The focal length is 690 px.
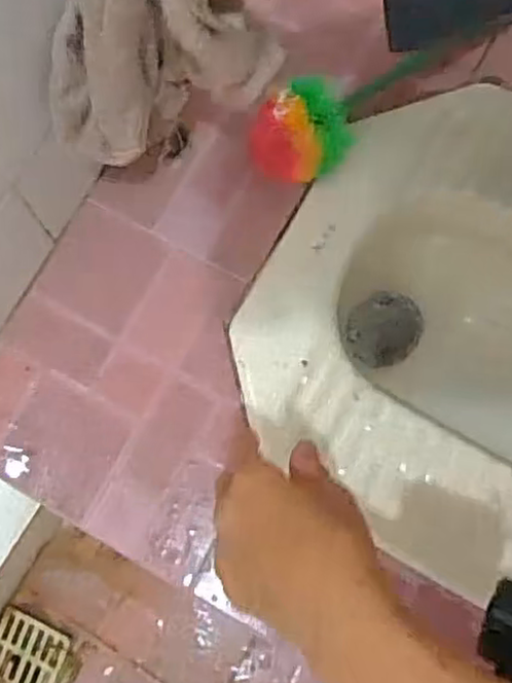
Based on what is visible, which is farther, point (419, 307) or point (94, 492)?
point (419, 307)

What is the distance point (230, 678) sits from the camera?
28.50 inches

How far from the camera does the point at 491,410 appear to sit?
702 millimetres

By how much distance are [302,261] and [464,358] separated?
0.21m

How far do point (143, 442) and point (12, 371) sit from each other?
0.13 meters

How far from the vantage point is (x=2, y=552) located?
61.0 cm

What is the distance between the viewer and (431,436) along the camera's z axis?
58.5 cm

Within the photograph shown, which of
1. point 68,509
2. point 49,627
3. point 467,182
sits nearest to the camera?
point 68,509

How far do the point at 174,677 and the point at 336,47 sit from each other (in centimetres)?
64.0

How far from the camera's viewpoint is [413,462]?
597 mm

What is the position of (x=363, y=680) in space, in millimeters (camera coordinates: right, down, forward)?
(43, 137, 289)

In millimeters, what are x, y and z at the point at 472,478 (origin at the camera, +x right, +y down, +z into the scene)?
(172, 110, 579)

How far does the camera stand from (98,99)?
446 mm

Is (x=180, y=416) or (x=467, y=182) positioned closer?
(x=180, y=416)

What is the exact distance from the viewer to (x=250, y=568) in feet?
1.12

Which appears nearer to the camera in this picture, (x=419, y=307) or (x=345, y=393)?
(x=345, y=393)

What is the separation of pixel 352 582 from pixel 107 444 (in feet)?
1.03

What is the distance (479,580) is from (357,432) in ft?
0.48

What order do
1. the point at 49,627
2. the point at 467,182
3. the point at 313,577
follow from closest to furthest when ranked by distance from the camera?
1. the point at 313,577
2. the point at 467,182
3. the point at 49,627

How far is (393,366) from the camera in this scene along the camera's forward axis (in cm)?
76.1

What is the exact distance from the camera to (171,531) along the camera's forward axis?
56.5cm

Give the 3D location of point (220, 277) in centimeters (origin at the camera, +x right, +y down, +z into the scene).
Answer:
(-3.3, -5.8, 62.6)

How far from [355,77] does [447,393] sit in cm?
32.0
